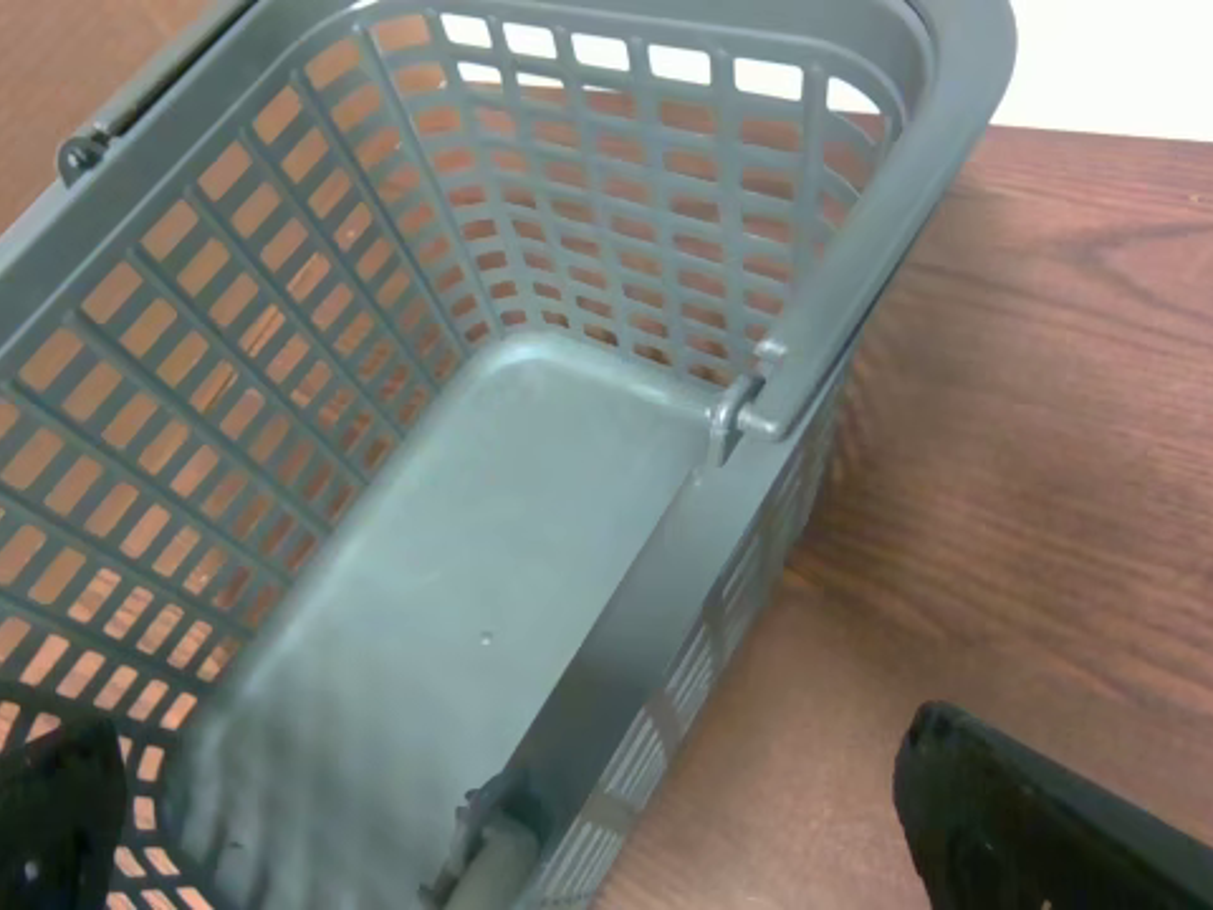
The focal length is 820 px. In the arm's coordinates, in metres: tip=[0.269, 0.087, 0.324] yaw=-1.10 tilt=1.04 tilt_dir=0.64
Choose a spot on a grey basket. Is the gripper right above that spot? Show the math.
Grey basket: pixel (312, 479)
Where the gripper would land: (598, 823)
Offset right in the image ≈ -0.191 m
Offset up in the image ≈ 0.214 m
Image right, in the arm's axes = (cos(yaw), sin(yaw)) = (cos(-1.10), sin(-1.10)) = (0.454, -0.891)
Image up, in the arm's axes = (-sin(yaw), cos(yaw)) = (0.891, 0.454)
Move = offset right * image right + offset up * image up = -0.191 * (0.454, -0.891) + 0.214 * (0.891, 0.454) = (0.104, 0.267) m
Goal = tip + move = (0.269, 0.087) + (0.104, 0.267) = (0.373, 0.354) m
Distance to move = sqrt(0.104^2 + 0.267^2) = 0.287 m
Lined up (within 0.02 m)? 0.287 >= 0.02, so no
